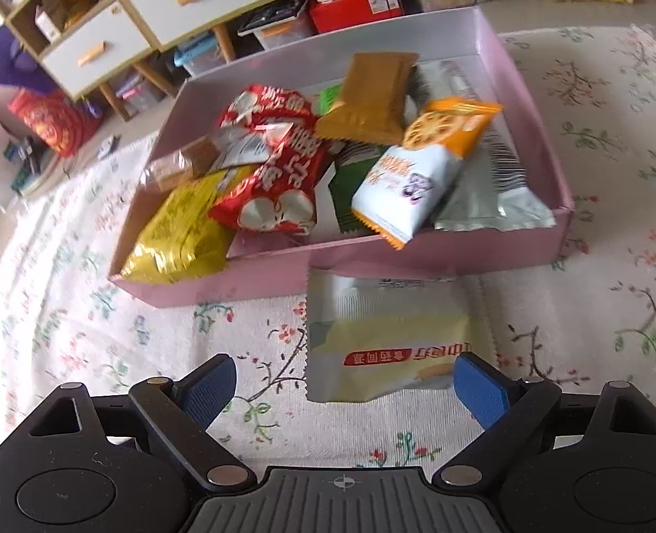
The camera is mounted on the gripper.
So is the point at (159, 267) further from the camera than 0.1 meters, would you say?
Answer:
yes
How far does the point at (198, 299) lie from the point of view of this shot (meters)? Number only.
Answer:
0.23
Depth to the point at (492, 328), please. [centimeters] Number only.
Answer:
17
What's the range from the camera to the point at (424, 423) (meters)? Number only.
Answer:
0.16
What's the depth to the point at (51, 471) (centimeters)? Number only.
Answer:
5
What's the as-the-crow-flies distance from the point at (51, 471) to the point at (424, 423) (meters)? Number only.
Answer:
0.15
